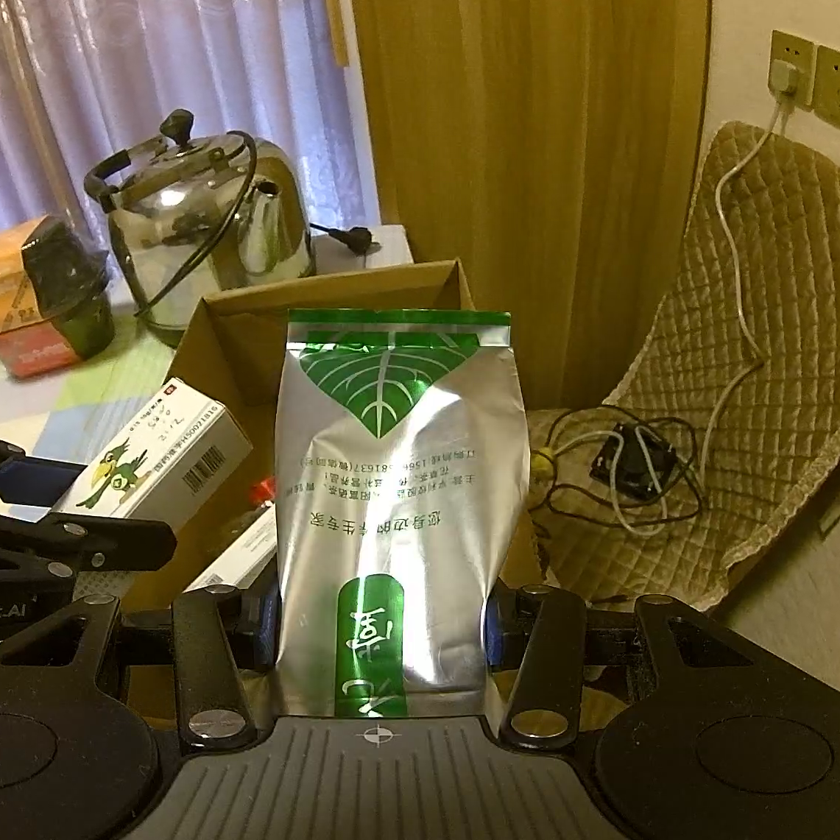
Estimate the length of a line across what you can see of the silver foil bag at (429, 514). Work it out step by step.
Actual span ~ 5.6 cm
Edges: (275, 514), (520, 514)
Span in pixels = 520 - 275 = 245 px
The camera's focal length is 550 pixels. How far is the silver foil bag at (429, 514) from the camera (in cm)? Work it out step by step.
Distance from the camera = focal length * actual span / span in pixels = 550 * 5.6 / 245 = 12.6 cm
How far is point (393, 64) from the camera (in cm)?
57.5
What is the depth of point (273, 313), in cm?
43.5
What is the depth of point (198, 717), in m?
0.058
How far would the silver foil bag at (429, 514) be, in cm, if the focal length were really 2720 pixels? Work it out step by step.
Distance from the camera = focal length * actual span / span in pixels = 2720 * 5.6 / 245 = 62.2 cm
